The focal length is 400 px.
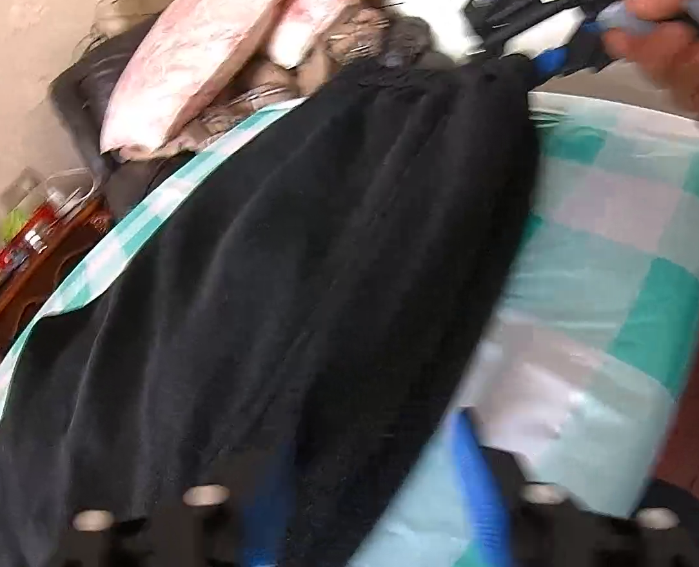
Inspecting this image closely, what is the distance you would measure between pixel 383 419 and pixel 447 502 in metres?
0.035

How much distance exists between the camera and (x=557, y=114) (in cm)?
24.4

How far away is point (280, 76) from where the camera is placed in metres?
0.750

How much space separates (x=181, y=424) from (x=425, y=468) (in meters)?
0.100

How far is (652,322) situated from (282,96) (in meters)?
0.781

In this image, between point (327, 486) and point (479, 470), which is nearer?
point (479, 470)

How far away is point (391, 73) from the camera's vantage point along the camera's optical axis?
27.9 cm

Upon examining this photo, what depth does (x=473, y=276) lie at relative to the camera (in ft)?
0.514

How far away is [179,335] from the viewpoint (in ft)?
0.611

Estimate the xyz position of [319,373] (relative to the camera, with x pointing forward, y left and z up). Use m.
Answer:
(0.138, 0.011, -0.031)

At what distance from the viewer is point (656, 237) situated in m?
0.139

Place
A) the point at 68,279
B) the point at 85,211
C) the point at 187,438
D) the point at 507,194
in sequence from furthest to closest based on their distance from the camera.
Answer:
the point at 85,211
the point at 68,279
the point at 507,194
the point at 187,438

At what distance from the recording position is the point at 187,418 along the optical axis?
0.148m

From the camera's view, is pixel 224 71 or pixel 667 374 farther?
pixel 224 71

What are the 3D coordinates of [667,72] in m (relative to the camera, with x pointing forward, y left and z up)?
(0.111, -0.133, 0.097)

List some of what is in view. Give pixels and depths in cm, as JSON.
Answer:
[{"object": "black fabric pants", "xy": [282, 259], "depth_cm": 18.6}]

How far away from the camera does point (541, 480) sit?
0.327ft

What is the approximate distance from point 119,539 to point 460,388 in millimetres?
116
